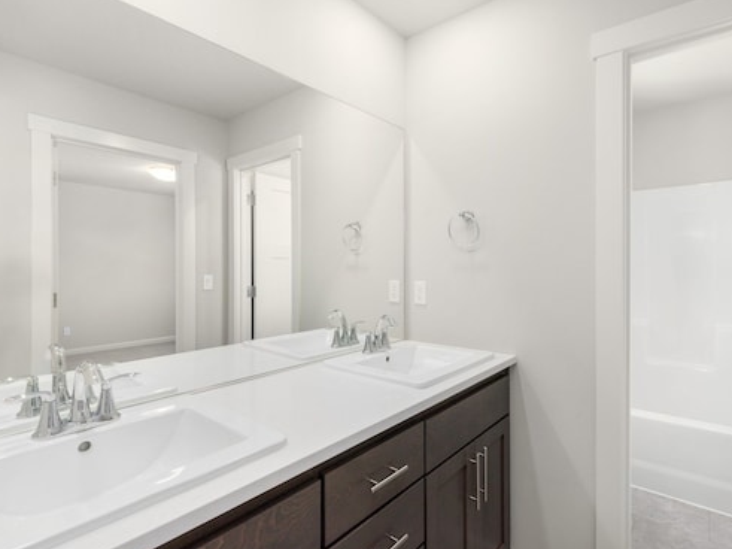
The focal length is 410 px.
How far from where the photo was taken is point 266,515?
0.82 meters

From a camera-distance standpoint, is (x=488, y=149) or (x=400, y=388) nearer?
(x=400, y=388)

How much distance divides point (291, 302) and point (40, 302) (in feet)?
2.54

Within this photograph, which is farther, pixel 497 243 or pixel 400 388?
pixel 497 243

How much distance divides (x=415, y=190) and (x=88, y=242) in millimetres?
1358

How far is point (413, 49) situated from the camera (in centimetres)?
206

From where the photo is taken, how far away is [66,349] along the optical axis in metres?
1.14

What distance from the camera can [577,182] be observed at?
1.50 m

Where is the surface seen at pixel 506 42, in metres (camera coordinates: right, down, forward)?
(0.61, -1.00, 1.70)

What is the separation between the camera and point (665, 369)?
2758mm

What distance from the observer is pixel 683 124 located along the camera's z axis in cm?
261

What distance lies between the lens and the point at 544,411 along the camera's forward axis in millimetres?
1617

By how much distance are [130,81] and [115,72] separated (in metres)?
0.04

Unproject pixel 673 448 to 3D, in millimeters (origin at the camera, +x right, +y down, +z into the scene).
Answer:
(1724, 971, 2167)

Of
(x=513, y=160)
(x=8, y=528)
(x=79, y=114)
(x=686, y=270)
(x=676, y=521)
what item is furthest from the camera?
(x=686, y=270)

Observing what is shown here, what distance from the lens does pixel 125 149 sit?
123cm

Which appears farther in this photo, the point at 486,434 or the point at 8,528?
the point at 486,434

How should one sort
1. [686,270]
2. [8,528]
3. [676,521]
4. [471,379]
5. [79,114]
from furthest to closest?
[686,270], [676,521], [471,379], [79,114], [8,528]

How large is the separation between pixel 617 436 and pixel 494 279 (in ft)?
2.42

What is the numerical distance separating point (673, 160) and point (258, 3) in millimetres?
2822

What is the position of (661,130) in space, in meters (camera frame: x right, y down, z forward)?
(2.12, -1.03, 2.71)

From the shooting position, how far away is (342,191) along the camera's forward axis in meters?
1.87

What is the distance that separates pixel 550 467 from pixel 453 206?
1.17 meters
